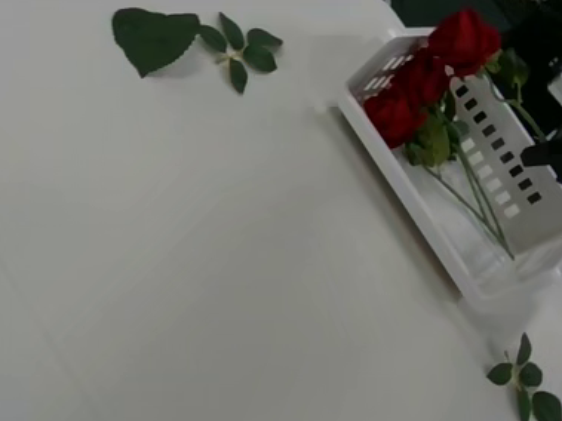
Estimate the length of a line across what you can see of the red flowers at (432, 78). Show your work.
True size ~ 6.5 cm
Edges: (411, 57), (445, 91)
Size in the image = sqrt((445 - 411)**2 + (91 - 57)**2) = 48 px
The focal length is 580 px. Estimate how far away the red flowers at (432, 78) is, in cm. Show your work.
Distance from the camera = focal length * true size / size in the image = 580 * 6.5 / 48 = 78.5 cm
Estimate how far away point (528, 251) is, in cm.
86.0
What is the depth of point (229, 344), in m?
0.493
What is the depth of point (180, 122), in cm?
58.4
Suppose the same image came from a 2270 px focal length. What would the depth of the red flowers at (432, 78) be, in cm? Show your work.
Distance from the camera = focal length * true size / size in the image = 2270 * 6.5 / 48 = 307.4 cm
